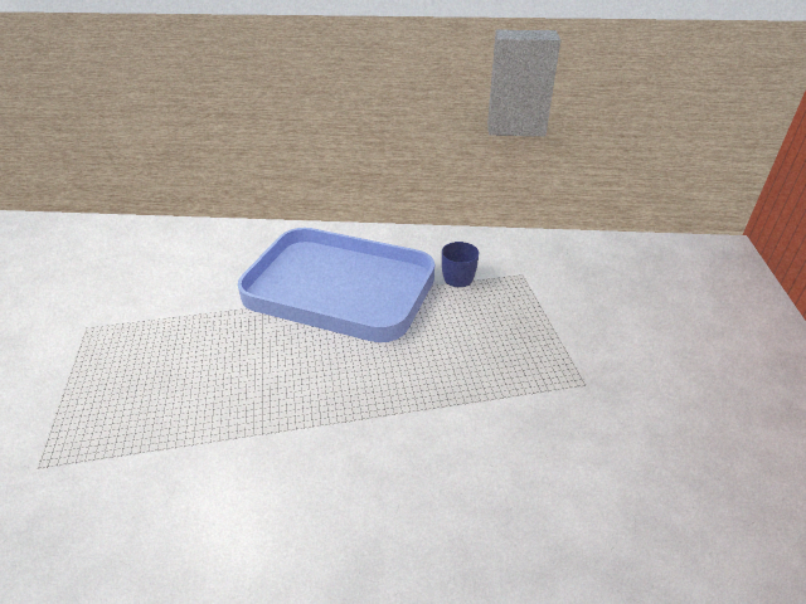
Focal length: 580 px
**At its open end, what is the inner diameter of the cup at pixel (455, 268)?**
0.05 metres

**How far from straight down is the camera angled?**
50°

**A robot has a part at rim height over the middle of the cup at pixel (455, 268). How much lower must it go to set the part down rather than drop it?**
0.04 metres

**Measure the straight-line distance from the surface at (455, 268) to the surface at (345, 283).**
0.16 metres

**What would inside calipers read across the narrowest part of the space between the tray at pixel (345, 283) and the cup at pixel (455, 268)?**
0.01 metres

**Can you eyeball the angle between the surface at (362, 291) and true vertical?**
90°

